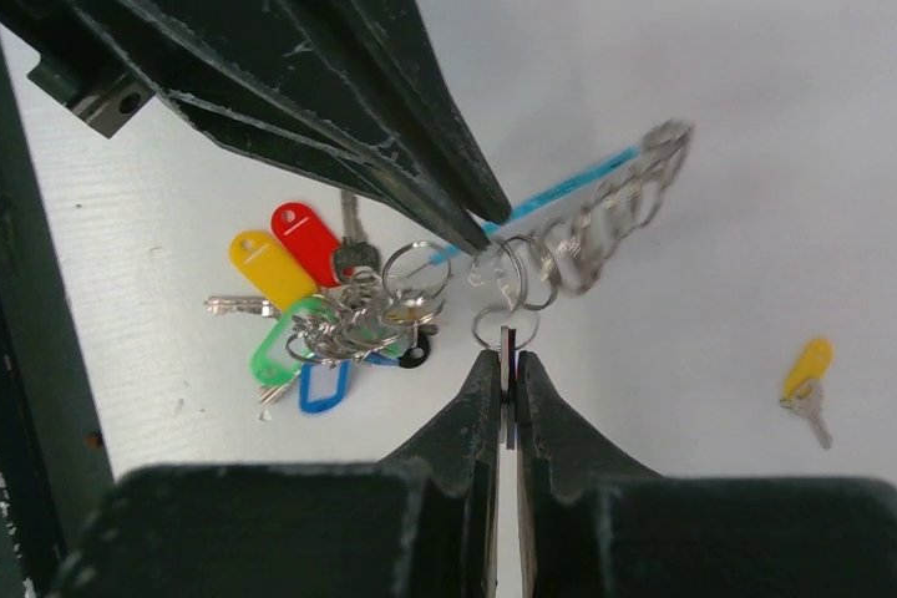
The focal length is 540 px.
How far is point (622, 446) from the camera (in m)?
0.317
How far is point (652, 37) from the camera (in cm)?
31.8
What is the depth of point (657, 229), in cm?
32.0
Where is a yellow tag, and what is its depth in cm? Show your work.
Pixel: (259, 256)
Edge pixels: (237, 235), (300, 298)
Size in pixels = sqrt((300 - 237)^2 + (298 - 235)^2) = 89 px
Real size ≈ 4.3 cm
Depth = focal length * real size / size in pixels = 540 * 4.3 / 89 = 26.1 cm
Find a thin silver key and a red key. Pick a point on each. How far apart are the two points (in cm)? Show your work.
Thin silver key: at (222, 304), depth ≈ 26.1 cm
Red key: at (299, 229), depth ≈ 26.8 cm
Difference across the image ≈ 5.1 cm
Depth difference = 26.8 - 26.1 = 0.7 cm
Total distance = sqrt(difference across the image^2 + depth difference^2) = sqrt(5.1^2 + 0.7^2) = 5.1 cm
